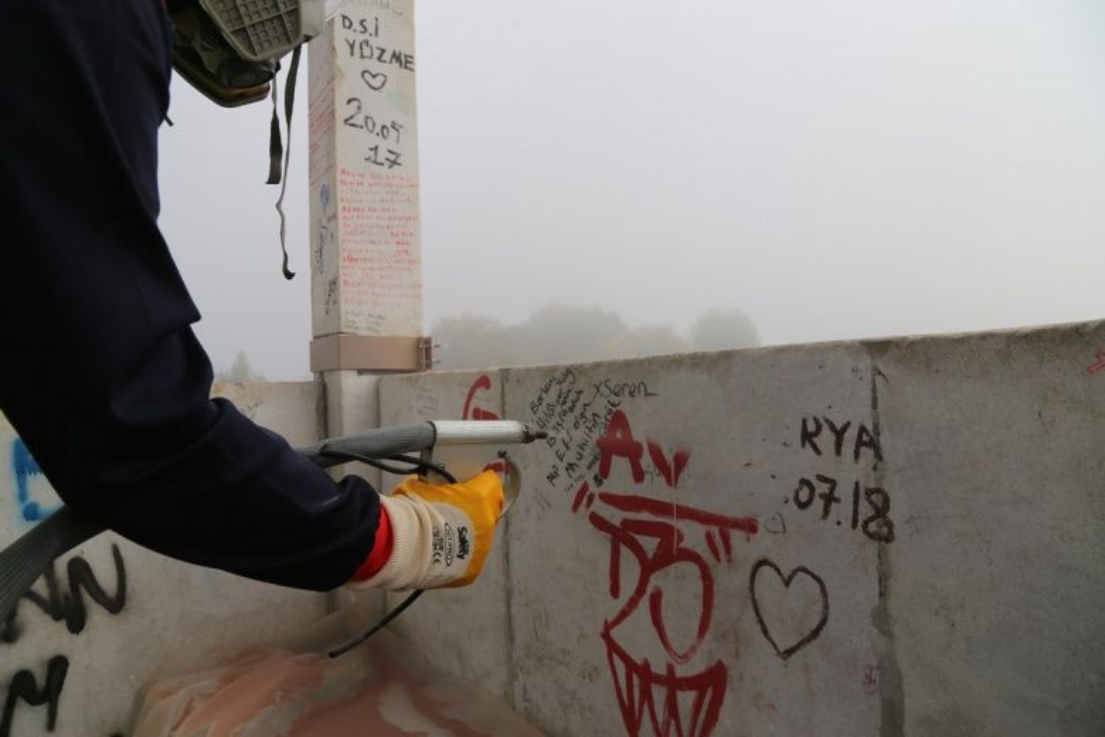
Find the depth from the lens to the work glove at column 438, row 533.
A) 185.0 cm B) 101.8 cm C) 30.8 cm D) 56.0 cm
B
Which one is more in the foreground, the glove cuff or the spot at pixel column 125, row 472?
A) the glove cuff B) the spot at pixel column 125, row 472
B
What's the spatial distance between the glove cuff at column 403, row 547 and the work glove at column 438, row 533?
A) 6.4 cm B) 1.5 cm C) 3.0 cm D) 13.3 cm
A
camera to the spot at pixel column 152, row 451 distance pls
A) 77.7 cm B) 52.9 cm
A
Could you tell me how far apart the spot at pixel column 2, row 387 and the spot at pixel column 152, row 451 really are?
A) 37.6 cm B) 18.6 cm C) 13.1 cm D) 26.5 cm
C
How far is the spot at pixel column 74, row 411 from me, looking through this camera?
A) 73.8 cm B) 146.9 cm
A
